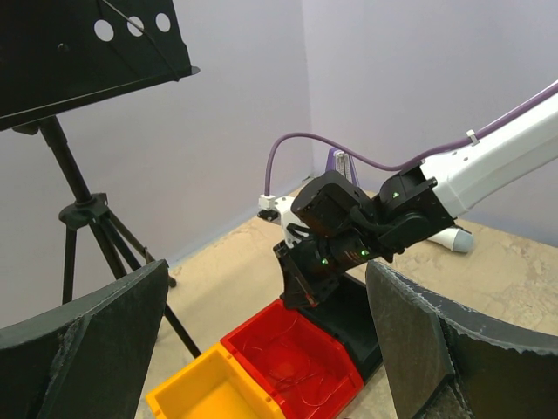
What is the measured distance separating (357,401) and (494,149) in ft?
1.269

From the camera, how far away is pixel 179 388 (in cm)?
47.1

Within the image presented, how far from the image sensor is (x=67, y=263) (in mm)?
467

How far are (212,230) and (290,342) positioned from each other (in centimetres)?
41.2

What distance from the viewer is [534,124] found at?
11.89 inches

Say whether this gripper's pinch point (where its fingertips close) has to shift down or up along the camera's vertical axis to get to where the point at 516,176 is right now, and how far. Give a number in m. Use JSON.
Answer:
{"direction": "up", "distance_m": 0.059}

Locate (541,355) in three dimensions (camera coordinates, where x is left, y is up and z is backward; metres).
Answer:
(-0.038, -0.021, -0.049)

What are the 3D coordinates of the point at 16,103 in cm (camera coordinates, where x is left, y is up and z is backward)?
(26.4, 10.7, -33.1)

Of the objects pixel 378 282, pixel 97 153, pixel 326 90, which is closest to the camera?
pixel 378 282

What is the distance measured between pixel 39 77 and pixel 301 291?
1.330ft

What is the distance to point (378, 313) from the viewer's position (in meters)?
0.128

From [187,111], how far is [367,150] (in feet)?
1.652

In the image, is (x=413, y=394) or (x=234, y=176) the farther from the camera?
(x=234, y=176)

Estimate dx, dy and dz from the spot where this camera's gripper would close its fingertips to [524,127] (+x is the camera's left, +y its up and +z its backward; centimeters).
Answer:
(-22.7, 10.2, -15.9)

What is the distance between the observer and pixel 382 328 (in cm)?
12.4

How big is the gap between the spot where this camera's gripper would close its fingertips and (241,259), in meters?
0.656

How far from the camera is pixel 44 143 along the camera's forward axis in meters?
0.577

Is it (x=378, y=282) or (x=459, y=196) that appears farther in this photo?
(x=459, y=196)

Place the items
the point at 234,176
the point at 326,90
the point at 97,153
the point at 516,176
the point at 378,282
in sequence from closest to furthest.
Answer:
the point at 378,282, the point at 516,176, the point at 97,153, the point at 234,176, the point at 326,90

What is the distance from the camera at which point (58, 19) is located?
35.2 cm

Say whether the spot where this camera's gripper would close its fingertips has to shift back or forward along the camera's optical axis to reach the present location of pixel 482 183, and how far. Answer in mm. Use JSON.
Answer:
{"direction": "forward", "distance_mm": 189}

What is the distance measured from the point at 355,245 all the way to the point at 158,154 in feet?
1.674

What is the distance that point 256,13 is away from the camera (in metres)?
0.808

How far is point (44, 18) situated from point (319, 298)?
446mm

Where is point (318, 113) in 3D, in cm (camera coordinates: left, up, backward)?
(-10.4, 29.8, -103.0)

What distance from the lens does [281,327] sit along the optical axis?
1.903ft

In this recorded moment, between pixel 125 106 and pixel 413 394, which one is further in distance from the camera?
pixel 125 106
